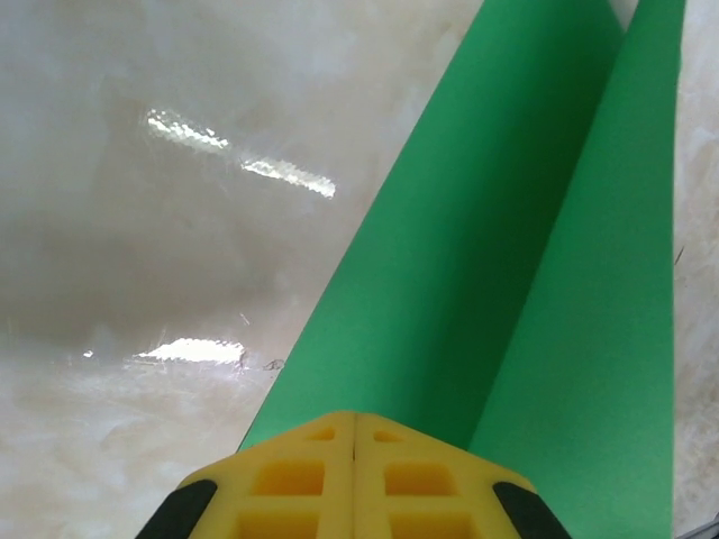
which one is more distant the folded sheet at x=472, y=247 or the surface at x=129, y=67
folded sheet at x=472, y=247
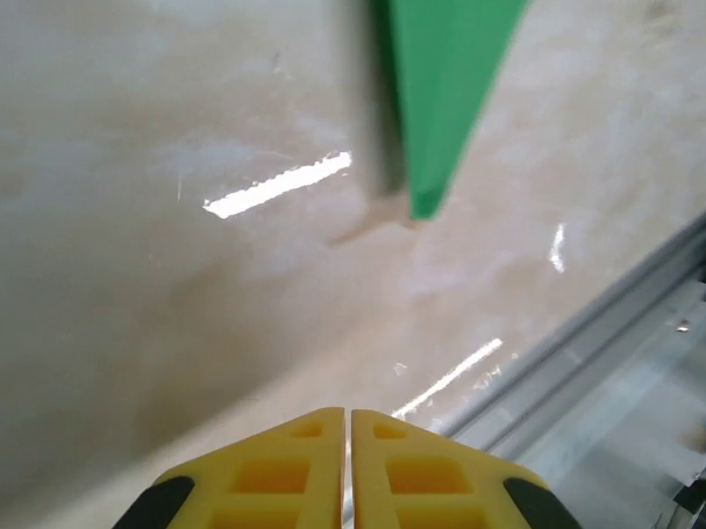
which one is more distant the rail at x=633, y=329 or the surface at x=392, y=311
rail at x=633, y=329
